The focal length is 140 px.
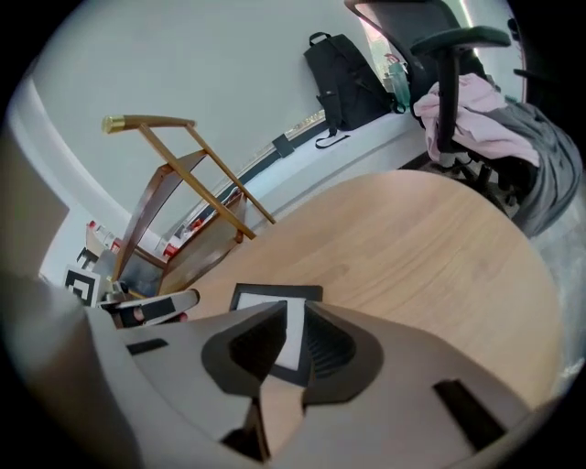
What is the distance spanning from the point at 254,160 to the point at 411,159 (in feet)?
3.076

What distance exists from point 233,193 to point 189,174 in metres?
0.422

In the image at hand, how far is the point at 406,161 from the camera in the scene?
625 millimetres

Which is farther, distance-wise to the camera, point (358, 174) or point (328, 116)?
point (358, 174)

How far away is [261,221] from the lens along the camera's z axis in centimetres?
64.1

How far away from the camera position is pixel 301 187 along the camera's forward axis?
588 millimetres

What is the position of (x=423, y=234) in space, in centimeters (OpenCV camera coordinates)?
(15.6, 0.0, 13.2)

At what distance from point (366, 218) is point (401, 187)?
0.273 feet

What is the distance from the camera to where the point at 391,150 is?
56.1cm

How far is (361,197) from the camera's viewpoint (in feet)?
0.692

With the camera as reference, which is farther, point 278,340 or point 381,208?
point 381,208

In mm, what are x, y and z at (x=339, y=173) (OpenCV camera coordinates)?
(206, -282, 591)

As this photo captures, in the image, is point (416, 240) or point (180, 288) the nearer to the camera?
point (416, 240)

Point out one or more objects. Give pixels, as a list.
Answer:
- black backpack [344,69]

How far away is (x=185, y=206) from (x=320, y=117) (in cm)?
90.9

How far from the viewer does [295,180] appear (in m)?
0.559

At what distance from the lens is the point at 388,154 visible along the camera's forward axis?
573 mm

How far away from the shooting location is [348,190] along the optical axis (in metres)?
0.234
